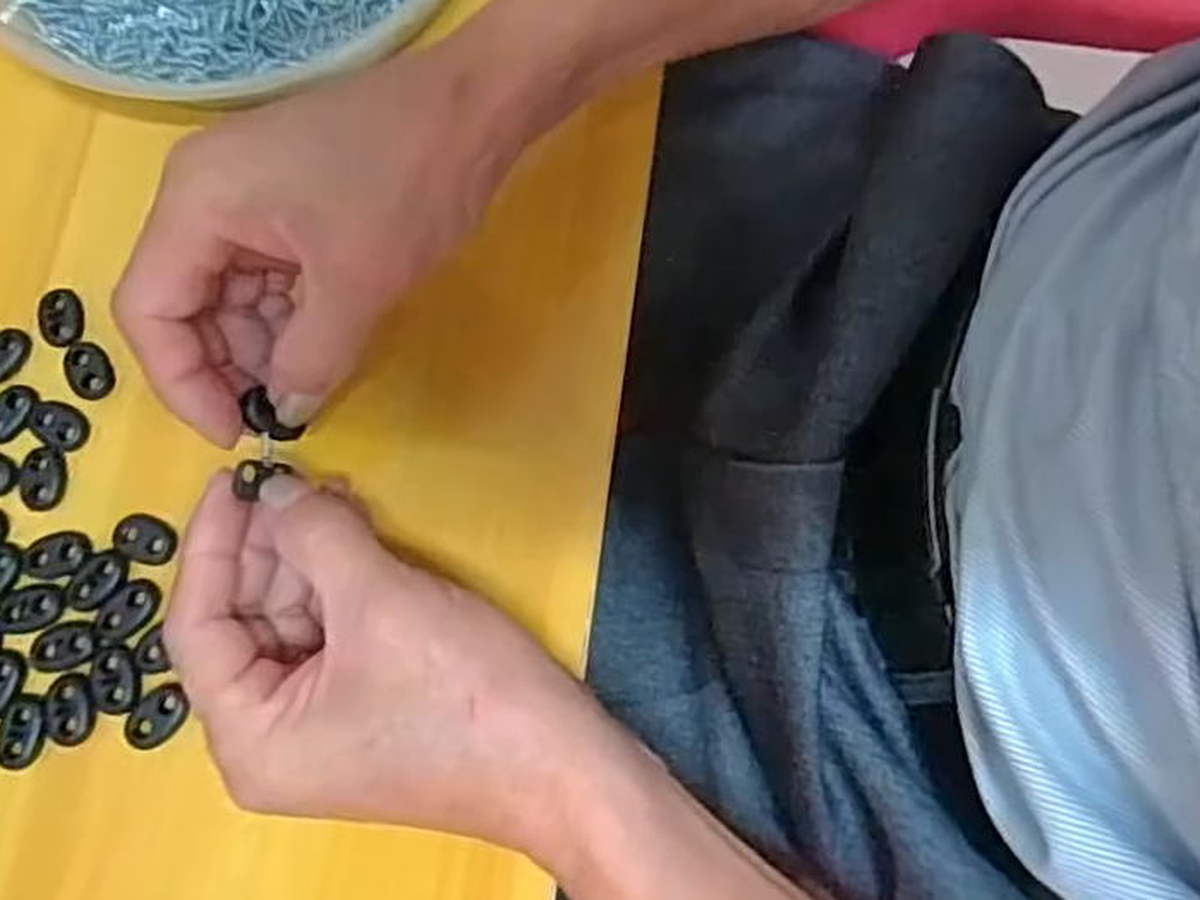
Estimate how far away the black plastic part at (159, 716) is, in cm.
32.4
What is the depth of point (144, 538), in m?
0.339
